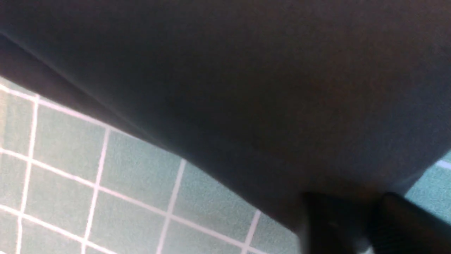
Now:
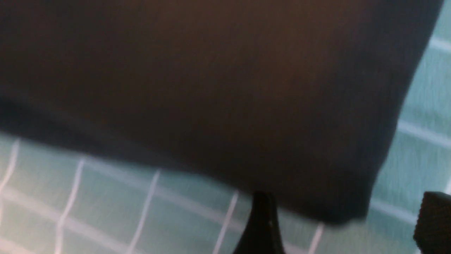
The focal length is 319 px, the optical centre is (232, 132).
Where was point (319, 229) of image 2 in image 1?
out of view
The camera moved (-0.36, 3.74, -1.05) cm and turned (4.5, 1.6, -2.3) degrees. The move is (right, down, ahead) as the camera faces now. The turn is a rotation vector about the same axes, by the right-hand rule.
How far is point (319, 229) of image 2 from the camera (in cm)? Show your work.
Same point in image 1: out of view, so can't triangulate
Depth by eye ≈ 16.8 cm
